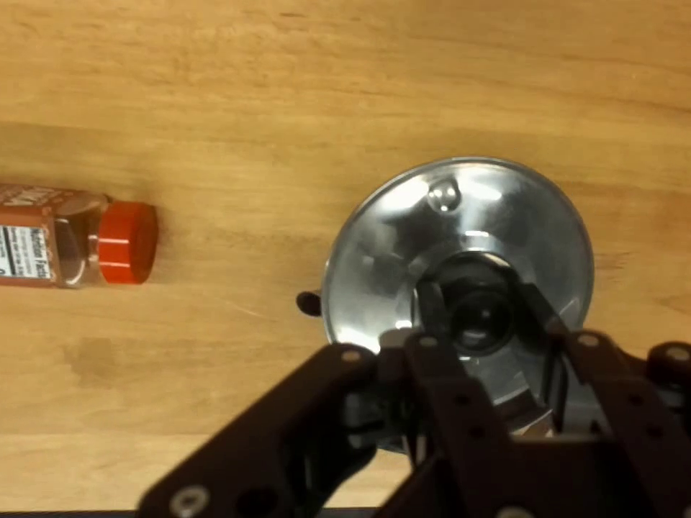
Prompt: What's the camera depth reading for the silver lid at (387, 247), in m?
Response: 0.171 m

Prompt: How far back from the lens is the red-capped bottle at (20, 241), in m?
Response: 0.262 m

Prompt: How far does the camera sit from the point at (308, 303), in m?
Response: 0.327 m

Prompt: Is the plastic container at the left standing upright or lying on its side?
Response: It is lying on its side.

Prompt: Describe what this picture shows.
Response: A black robotic gripper reaches over a round, shiny metal lid on a wooden surface, with a red-capped plastic container at the left.

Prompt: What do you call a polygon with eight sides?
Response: A polygon with eight sides is called an octagon.

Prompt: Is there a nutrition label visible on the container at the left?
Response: Yes, there is.

